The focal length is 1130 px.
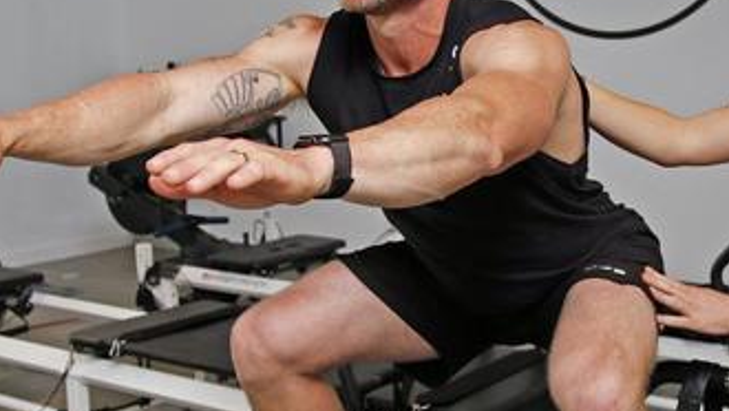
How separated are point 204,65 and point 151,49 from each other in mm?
5281

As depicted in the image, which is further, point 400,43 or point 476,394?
point 476,394

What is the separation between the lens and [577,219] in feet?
6.03

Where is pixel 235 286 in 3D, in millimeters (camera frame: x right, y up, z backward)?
(-509, -318, -4455)

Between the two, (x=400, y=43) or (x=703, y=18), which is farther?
(x=703, y=18)

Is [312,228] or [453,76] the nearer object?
[453,76]

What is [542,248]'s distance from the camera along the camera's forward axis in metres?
1.82

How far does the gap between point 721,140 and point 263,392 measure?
0.93 meters

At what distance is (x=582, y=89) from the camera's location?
1.89 meters

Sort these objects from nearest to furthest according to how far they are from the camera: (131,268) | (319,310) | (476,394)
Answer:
(319,310)
(476,394)
(131,268)

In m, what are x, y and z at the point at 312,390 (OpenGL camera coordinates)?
(-0.09, -0.32, -1.96)

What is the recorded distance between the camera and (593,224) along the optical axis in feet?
6.10

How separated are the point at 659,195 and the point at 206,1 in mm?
2970

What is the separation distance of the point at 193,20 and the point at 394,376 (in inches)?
178

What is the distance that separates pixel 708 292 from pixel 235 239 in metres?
5.03

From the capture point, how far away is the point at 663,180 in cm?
538

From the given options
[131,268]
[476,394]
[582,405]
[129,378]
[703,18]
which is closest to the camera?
[582,405]

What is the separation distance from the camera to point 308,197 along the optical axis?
1.16 meters

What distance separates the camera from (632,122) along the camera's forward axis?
207cm

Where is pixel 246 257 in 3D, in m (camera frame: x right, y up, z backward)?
(-0.49, -0.22, -4.70)

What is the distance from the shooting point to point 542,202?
1782 mm

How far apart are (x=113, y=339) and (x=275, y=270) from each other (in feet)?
4.53

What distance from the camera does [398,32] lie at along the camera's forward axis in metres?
1.77
